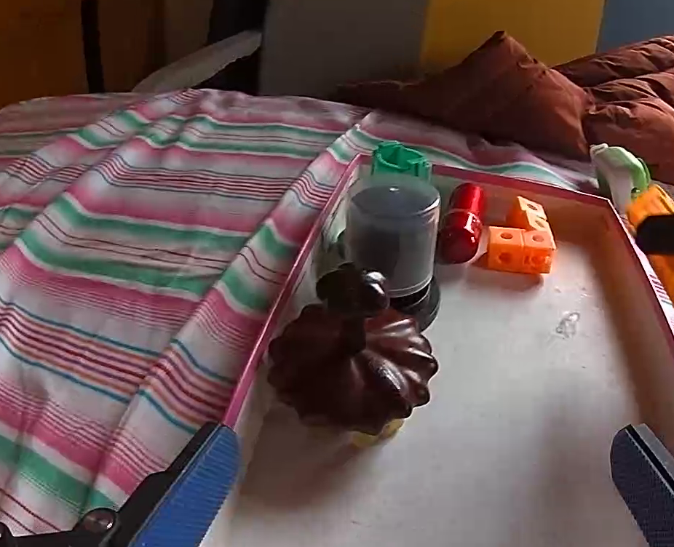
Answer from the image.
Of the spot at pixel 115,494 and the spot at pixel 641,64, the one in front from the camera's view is the spot at pixel 115,494.
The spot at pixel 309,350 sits 16.3 cm from the camera.
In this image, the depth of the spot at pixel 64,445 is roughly 16.6 cm.
